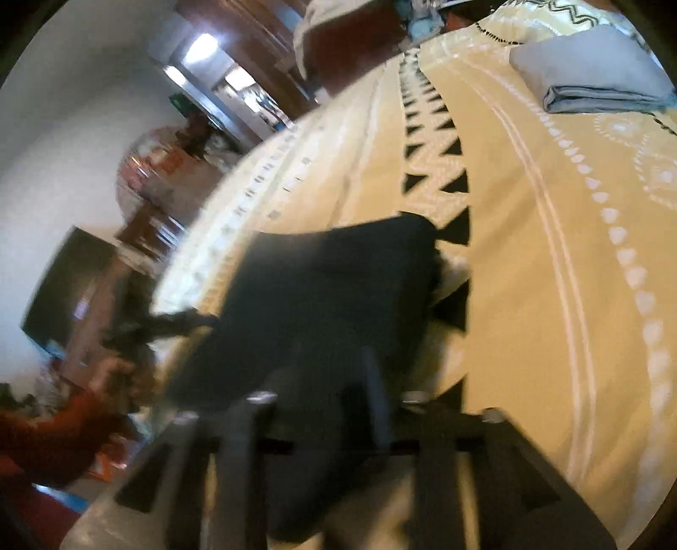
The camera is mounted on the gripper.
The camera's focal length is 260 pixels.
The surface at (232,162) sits 2.02 m from the camera.
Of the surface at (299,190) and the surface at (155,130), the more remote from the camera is the surface at (155,130).
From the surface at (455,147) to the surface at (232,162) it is 2.28 m.
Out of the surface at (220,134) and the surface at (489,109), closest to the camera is the surface at (489,109).
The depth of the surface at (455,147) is 0.23 m.
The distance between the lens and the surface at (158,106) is 1.80 m.
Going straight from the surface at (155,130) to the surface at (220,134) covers 0.68 m.
